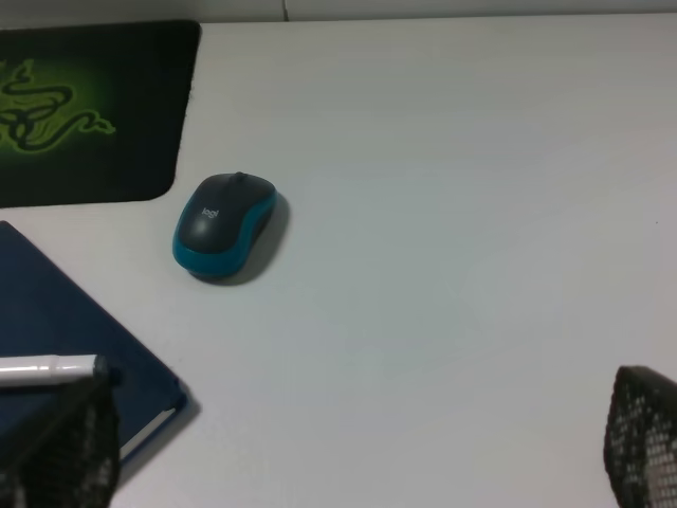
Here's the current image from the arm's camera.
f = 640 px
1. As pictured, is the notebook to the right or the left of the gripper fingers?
left
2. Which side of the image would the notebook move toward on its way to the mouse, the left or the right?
right
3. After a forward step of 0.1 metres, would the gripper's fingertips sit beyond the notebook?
no
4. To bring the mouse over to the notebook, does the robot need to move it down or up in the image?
down
